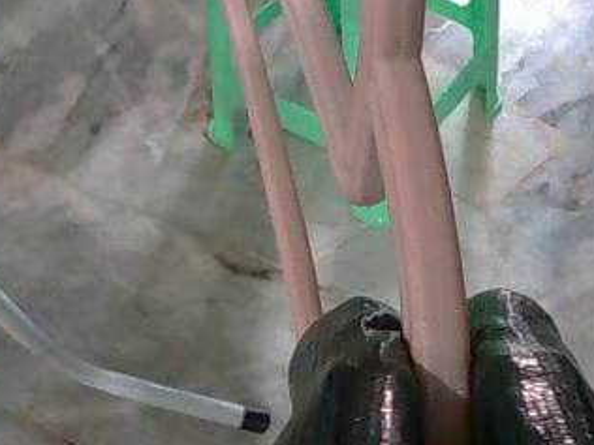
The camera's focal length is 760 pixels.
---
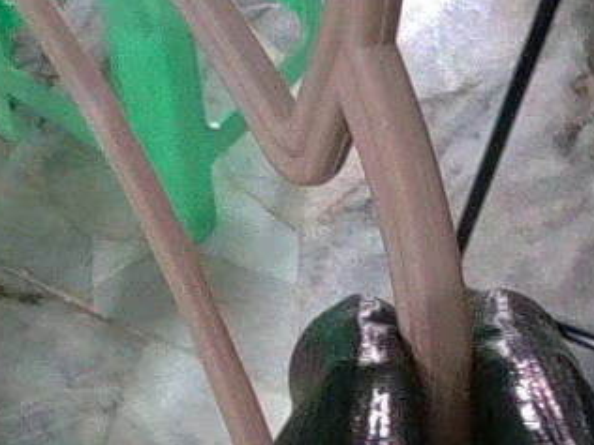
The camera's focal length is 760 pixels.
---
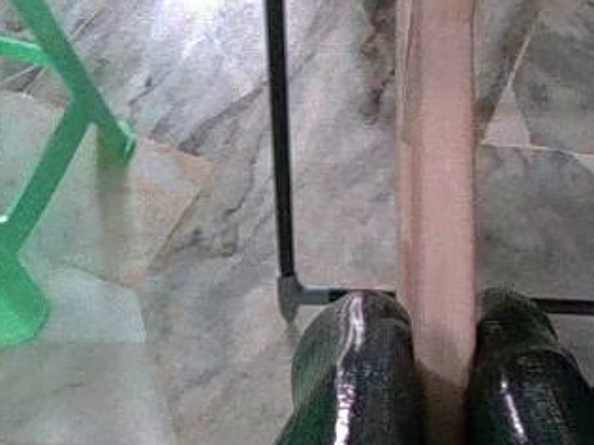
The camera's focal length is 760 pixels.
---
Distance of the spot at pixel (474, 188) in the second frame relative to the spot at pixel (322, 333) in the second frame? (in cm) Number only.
71.3
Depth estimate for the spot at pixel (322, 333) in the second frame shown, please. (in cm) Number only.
8.1
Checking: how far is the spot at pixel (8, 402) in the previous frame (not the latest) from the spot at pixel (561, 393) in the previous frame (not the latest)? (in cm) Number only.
81.5
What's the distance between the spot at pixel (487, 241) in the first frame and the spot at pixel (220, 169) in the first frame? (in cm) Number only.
38.3
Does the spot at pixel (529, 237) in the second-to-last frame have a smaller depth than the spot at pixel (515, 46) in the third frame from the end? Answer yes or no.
Yes
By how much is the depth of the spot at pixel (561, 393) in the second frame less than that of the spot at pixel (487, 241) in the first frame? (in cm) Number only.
90.2
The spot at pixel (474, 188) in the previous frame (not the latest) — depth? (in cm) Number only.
76.9
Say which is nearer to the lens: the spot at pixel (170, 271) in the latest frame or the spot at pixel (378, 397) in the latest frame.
spot at pixel (378, 397) in the latest frame
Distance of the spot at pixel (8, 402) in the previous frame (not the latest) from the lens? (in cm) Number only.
79.8
